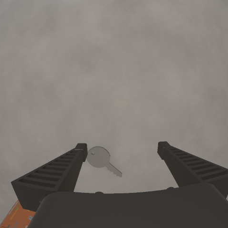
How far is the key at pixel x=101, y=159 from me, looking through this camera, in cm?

About 16.1 cm.

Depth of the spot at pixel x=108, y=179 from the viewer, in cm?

That's 17.0 cm.

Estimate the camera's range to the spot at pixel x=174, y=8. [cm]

13.1 cm.

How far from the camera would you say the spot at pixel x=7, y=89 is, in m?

About 0.145 m.

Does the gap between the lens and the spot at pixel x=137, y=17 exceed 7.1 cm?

Yep

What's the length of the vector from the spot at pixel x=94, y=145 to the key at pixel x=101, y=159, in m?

0.020 m or so.

